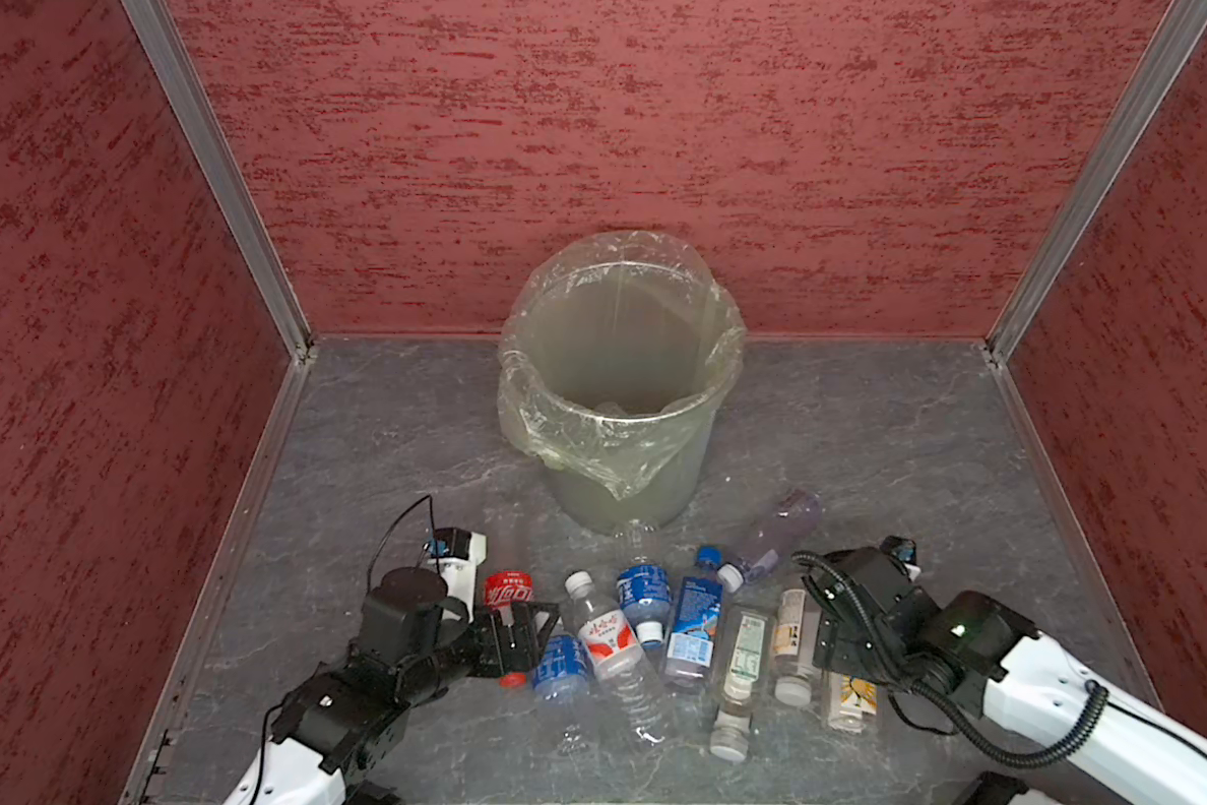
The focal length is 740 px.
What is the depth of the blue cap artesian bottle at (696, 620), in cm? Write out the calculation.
True span ≈ 18.3 cm
Edges: (684, 693), (708, 547)
Apparent span = √((708 - 684)² + (693 - 547)²) = 148 px
Depth = focal length · true span / apparent span = 740 · 18.3 / 148 = 91.5 cm
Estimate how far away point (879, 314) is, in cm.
123.0
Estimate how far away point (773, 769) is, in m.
0.823
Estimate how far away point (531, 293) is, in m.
0.883
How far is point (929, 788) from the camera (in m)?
0.807
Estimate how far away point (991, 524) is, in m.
1.021
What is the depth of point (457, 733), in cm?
84.6
